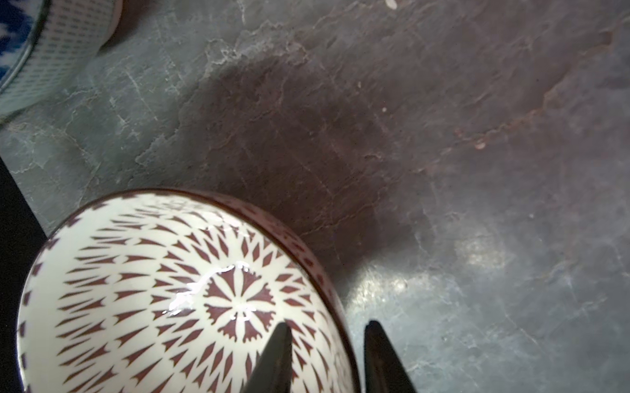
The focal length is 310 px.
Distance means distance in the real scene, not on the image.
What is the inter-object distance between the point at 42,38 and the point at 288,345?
0.350 ft

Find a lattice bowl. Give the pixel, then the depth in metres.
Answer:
(174, 314), 0.146 metres

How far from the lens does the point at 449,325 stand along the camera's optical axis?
14.2 cm

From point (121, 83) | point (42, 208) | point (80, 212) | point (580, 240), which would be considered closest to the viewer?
point (80, 212)

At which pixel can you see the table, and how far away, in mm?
(558, 134), 116 mm

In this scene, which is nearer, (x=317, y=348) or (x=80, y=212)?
(x=80, y=212)

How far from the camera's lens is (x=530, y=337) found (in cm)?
13.6

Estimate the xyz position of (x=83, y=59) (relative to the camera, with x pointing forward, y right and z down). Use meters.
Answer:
(0.113, -0.085, -0.047)

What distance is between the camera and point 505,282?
133 millimetres

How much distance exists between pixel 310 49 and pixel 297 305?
0.100 meters

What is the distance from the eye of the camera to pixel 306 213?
0.143 metres

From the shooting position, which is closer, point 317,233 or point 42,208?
point 317,233

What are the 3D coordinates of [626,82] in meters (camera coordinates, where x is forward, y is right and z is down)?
(0.108, 0.115, -0.040)

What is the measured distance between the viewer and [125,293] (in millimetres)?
134

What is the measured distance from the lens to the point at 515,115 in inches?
4.63

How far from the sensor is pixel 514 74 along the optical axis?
0.114 m

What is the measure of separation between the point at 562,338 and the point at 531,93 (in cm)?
9.6

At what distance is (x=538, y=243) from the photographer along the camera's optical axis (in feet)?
0.416

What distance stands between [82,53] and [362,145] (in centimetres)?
10.9
